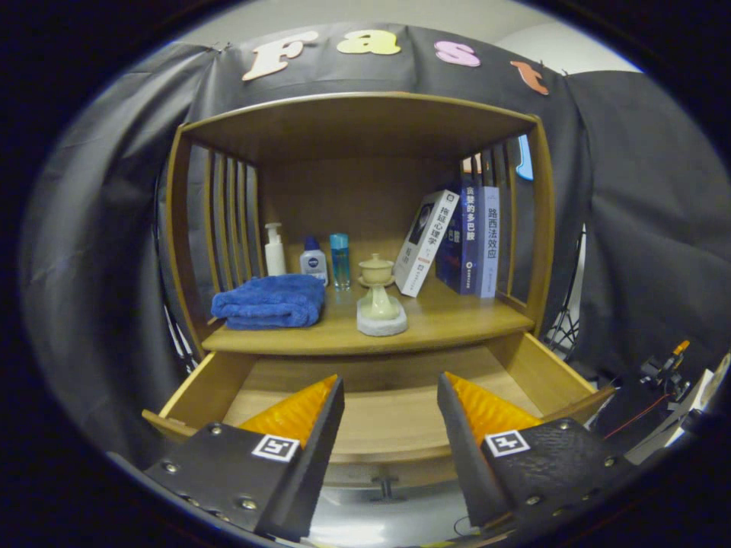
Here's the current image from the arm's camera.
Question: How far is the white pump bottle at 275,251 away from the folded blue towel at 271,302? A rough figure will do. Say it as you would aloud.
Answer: Nine inches

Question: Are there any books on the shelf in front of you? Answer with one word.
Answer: Yes

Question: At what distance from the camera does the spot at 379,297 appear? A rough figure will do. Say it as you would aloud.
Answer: Fourteen inches

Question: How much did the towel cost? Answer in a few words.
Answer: Can't tell from the photo.

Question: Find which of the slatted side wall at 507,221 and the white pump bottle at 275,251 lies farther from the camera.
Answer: The white pump bottle

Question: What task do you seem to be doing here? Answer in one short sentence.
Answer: I seem to be tidying or handling items at a wooden cabinet with an open drawer.

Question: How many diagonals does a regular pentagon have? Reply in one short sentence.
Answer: A regular pentagon has five diagonals.

